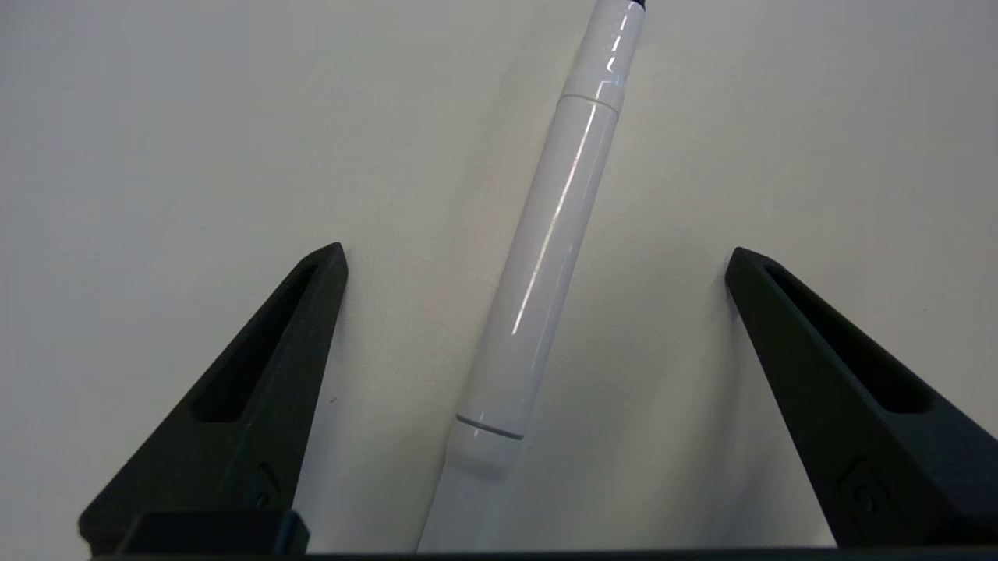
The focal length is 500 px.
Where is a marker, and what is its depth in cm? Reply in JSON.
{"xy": [518, 337], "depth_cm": 12.5}
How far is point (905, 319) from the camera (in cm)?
13.0
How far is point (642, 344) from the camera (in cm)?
12.9
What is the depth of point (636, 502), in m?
0.122
